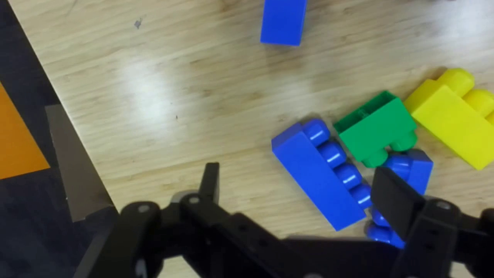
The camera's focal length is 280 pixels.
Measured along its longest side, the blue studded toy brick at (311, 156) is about 125 millimetres.
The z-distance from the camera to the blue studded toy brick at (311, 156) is 285 millimetres.
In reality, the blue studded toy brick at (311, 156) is 55 millimetres wide.
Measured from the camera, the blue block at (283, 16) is 224 millimetres away.
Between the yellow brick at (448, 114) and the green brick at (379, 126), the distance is 58 millimetres.
